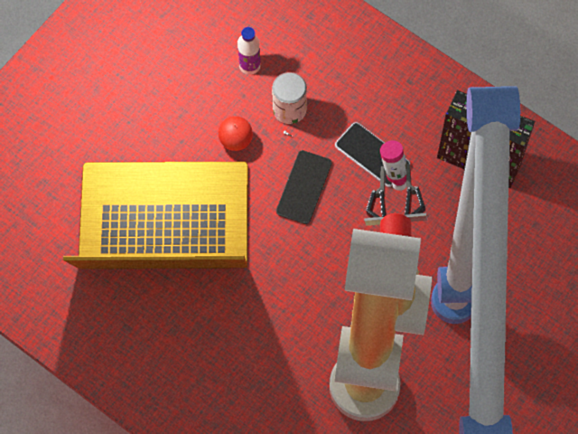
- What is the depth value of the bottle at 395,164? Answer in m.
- 3.06 meters
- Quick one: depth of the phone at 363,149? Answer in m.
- 3.42 meters
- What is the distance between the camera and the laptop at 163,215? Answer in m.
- 3.36 meters
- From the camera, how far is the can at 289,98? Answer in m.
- 3.36 meters
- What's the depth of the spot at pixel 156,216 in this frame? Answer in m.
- 3.36 meters
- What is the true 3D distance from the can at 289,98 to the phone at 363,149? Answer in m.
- 0.20 meters
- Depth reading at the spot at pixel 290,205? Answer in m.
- 3.37 meters
